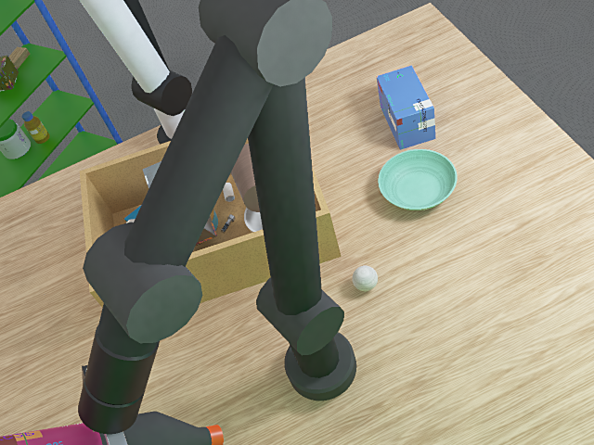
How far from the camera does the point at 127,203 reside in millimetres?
1292

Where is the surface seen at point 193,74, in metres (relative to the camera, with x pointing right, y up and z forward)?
(-0.425, 0.608, 2.892)

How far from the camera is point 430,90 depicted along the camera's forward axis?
1.337m

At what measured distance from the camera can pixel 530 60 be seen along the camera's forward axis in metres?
2.568

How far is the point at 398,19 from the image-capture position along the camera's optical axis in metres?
1.477

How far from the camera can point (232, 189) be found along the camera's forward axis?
4.156 ft

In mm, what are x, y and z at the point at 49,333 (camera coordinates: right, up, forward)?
(-413, -185, 1174)

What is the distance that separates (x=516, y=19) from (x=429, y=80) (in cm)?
156.2

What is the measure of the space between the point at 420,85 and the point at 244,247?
1.442 feet

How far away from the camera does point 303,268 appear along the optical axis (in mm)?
796

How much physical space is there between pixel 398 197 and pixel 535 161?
23.6cm

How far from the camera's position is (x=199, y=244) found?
1.215m

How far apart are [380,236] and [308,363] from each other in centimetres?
28.8

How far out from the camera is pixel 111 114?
284.3cm

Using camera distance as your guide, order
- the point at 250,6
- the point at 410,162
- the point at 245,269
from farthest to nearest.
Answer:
the point at 410,162
the point at 245,269
the point at 250,6

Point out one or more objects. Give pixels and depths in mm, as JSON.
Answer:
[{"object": "ball", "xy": [365, 278], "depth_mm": 1076}, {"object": "box", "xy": [406, 108], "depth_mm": 1212}, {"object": "bowl", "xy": [418, 179], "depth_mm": 1211}]

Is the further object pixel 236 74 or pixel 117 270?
pixel 117 270

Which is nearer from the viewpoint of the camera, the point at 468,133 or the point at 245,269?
the point at 245,269
